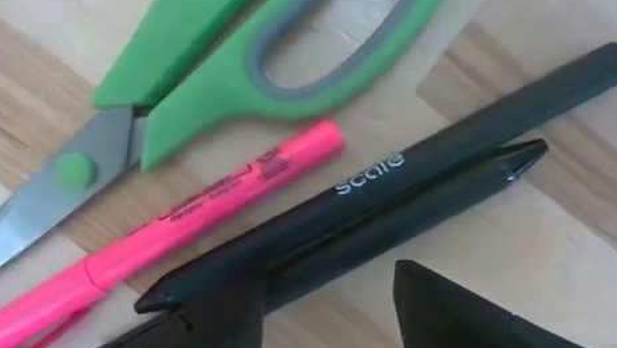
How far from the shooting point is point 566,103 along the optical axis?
10.7cm

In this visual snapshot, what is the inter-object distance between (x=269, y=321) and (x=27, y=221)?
0.07 metres

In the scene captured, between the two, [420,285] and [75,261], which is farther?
[75,261]

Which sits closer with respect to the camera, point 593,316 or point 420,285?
point 420,285

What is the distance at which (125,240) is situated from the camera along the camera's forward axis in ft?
0.37

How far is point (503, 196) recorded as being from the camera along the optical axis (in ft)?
0.38

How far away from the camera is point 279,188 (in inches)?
4.40

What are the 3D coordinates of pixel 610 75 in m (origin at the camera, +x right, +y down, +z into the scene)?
(0.071, -0.023, 0.106)

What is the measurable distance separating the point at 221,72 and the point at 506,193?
0.08m

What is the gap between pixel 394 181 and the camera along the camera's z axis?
0.11 m

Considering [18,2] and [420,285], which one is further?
[18,2]

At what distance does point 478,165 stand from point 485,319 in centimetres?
4.5

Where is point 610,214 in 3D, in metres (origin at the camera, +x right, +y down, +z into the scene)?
(0.077, 0.011, 0.114)

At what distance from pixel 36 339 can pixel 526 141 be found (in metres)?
0.15

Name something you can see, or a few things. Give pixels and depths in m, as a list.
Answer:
- black pen (396, 188): 0.108 m
- pink highlighter (159, 236): 0.111 m
- scissors (260, 51): 0.109 m

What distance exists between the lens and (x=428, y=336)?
8.5 centimetres

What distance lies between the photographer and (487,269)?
11.5 centimetres

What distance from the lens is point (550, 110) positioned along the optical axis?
107mm
